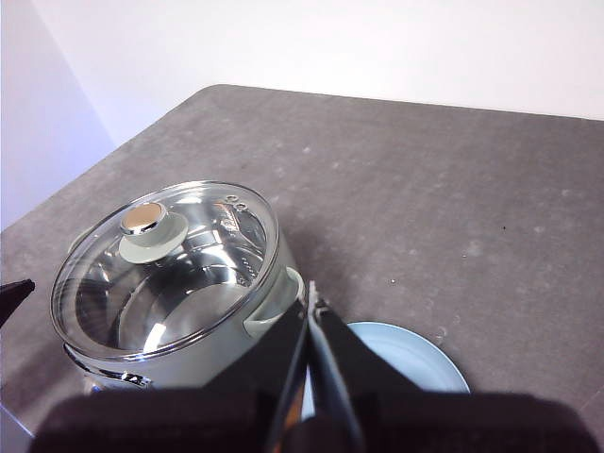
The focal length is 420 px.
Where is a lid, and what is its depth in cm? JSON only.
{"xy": [179, 259], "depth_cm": 51.9}
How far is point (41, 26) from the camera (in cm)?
130.8
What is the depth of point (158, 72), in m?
1.190
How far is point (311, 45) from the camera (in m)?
0.879
